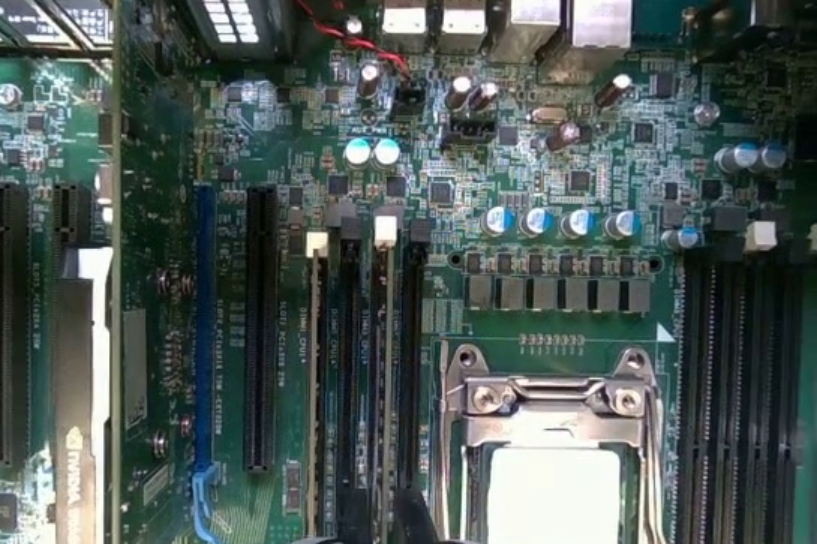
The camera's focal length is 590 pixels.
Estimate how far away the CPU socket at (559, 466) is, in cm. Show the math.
Actual size ≈ 7.5 cm
Endpoints: (435, 465), (662, 467)
Size in pixels = √((662 - 435)² + (467 - 465)²) = 227 px
Distance from the camera = focal length · actual size / size in pixels = 590 · 7.5 / 227 = 19.5 cm
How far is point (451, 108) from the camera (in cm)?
19.1
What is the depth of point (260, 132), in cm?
19.2
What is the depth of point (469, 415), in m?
0.191
